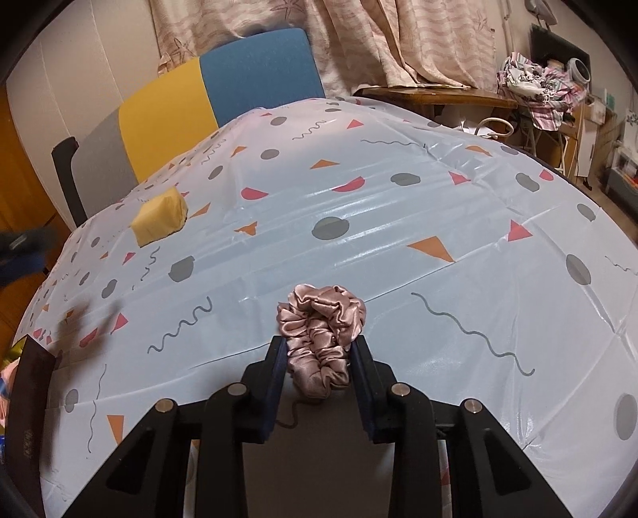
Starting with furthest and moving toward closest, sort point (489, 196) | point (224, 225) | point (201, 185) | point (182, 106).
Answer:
point (182, 106)
point (201, 185)
point (224, 225)
point (489, 196)

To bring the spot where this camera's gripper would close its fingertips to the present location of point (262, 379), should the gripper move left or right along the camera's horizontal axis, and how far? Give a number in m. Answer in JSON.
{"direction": "left", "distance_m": 0.021}

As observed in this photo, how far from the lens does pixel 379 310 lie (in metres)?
0.137

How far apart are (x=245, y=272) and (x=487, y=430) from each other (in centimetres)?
17.7

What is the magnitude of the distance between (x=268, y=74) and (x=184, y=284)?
782 mm

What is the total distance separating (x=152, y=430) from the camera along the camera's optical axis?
0.166 ft

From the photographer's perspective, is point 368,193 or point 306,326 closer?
point 306,326

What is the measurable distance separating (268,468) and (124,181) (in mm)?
1050

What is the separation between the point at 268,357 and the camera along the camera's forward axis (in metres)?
0.096

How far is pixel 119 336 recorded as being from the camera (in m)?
0.169

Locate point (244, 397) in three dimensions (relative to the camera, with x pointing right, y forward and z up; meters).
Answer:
(-0.024, 0.071, -0.039)

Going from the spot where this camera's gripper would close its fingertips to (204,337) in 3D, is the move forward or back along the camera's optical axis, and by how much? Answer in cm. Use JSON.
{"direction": "forward", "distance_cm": 2.1}

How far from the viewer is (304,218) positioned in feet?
0.694

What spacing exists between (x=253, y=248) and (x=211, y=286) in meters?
0.048

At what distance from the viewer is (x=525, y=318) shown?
104 mm

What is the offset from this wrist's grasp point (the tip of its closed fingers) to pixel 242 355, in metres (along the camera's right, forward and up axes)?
(-0.046, 0.007, -0.009)

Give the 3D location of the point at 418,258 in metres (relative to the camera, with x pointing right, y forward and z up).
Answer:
(0.068, 0.155, 0.014)

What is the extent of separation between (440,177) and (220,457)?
27.0cm

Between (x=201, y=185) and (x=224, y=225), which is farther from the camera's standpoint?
(x=201, y=185)

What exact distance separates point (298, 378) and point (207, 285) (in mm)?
118

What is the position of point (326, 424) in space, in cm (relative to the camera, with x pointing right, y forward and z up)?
(0.5, 10.1, -6.8)

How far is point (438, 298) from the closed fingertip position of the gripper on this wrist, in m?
0.075

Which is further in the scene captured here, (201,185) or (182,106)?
(182,106)

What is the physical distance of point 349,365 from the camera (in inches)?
4.15

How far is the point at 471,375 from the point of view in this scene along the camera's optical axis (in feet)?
0.317

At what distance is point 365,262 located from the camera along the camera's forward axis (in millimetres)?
163

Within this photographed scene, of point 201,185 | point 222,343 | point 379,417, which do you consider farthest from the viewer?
point 201,185
